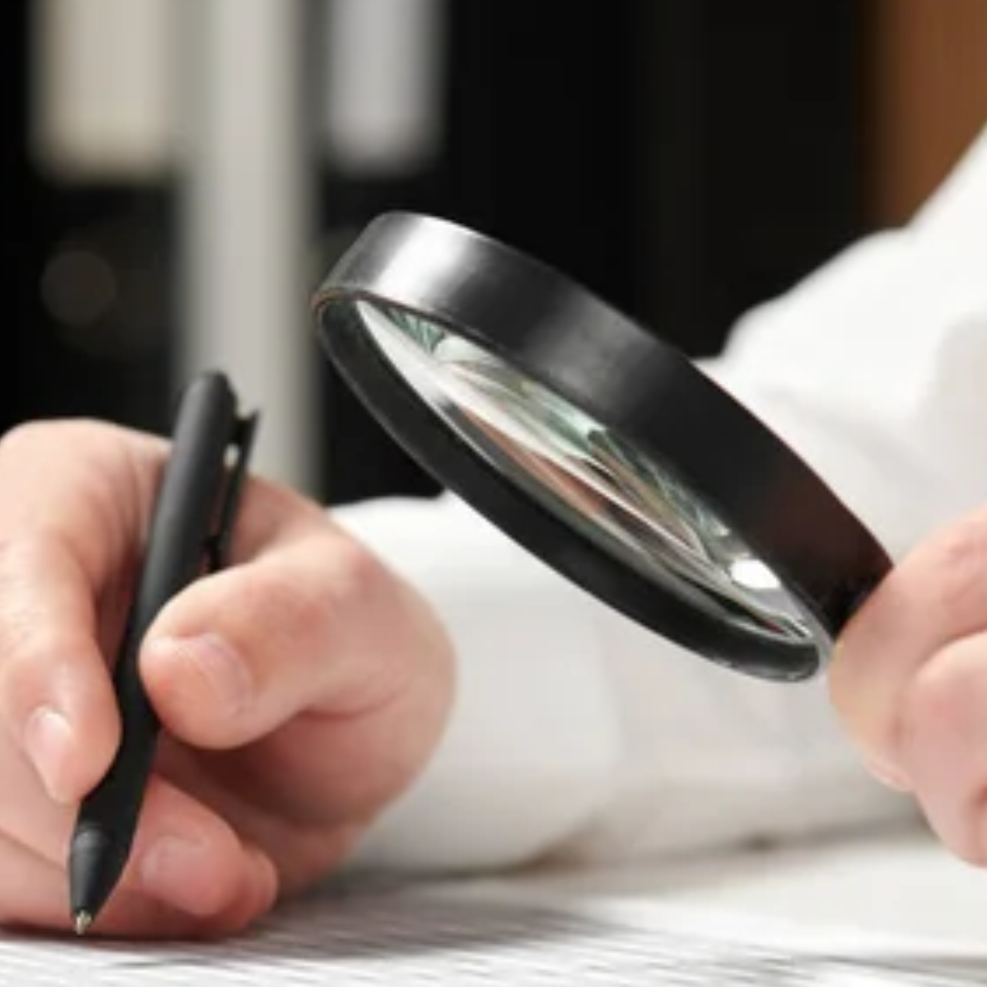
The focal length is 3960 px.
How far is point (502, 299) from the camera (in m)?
0.551
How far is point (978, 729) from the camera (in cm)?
58.2
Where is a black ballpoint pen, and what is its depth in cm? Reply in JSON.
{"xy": [159, 582], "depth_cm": 68.3}
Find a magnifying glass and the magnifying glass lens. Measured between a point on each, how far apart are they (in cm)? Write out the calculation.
Magnifying glass: pixel (593, 446), depth ≈ 57.8 cm
Magnifying glass lens: pixel (586, 474), depth ≈ 59.9 cm
Gap across the image ≈ 0.4 cm
Depth gap = 59.9 - 57.8 = 2.1 cm
Total distance = sqrt(gap across the image^2 + depth gap^2) = sqrt(0.4^2 + 2.1^2) = 2.1 cm
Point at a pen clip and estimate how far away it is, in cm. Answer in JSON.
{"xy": [232, 491], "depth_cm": 70.9}
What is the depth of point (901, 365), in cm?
82.5
